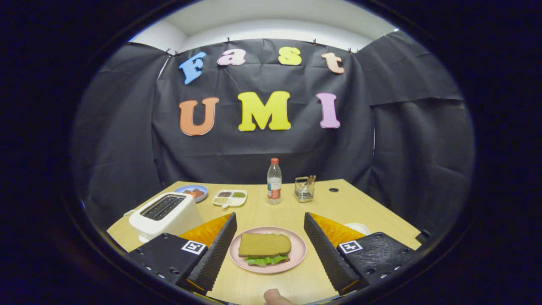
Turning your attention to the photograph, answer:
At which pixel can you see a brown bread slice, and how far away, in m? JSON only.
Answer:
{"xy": [264, 244], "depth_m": 0.232}

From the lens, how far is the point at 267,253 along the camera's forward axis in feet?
0.670

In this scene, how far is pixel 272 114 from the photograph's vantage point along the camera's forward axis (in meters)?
0.897

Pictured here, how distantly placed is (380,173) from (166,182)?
1.726 m

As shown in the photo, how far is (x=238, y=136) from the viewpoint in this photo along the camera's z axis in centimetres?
89.0

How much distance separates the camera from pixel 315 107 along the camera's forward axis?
89.6 centimetres

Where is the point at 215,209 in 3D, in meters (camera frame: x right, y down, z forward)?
(-0.254, 0.264, 0.504)

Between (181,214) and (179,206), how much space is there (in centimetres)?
3.0

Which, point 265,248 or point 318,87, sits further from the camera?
point 318,87

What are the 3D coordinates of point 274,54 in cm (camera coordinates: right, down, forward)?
(-0.6, -95.3, 80.8)

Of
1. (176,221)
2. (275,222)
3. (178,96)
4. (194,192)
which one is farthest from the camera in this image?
(178,96)

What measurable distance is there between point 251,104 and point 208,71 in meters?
0.522

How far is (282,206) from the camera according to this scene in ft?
1.817

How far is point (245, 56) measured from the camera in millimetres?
795

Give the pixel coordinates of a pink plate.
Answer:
(296, 257)

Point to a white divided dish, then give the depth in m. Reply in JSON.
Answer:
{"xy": [230, 198], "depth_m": 0.599}

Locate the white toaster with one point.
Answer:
(165, 214)

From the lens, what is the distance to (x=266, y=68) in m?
0.831

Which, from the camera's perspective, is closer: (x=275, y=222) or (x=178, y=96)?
(x=275, y=222)

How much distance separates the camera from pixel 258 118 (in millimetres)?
892

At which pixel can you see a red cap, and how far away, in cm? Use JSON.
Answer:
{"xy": [274, 162], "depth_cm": 55.4}

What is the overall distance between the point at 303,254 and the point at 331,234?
0.253 m
